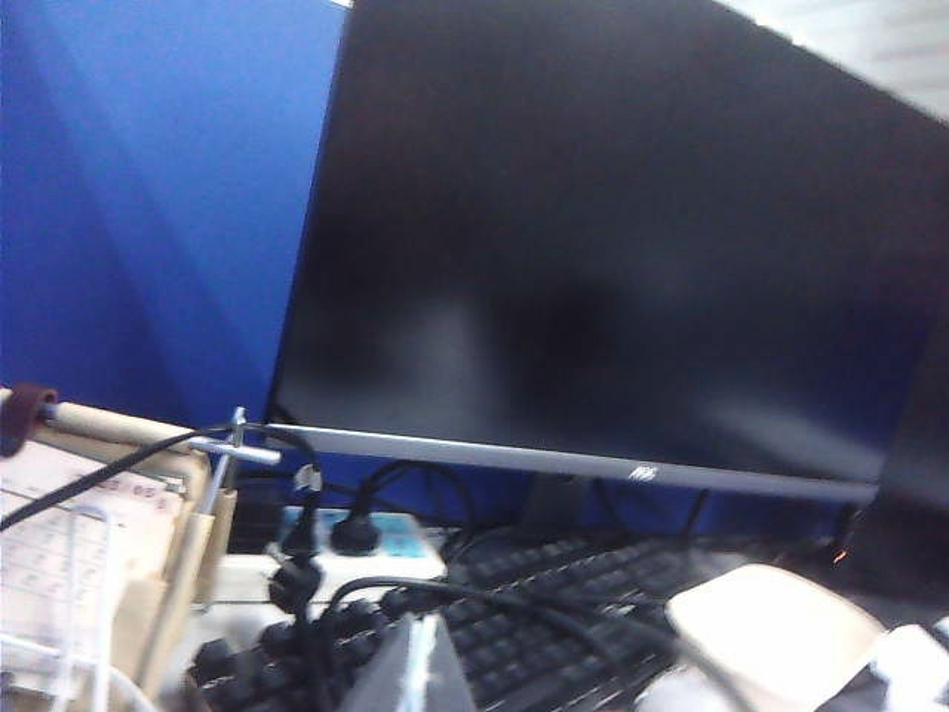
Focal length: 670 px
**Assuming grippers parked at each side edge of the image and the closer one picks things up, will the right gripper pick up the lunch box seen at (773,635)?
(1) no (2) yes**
2

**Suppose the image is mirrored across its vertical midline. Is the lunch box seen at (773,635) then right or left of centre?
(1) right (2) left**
2

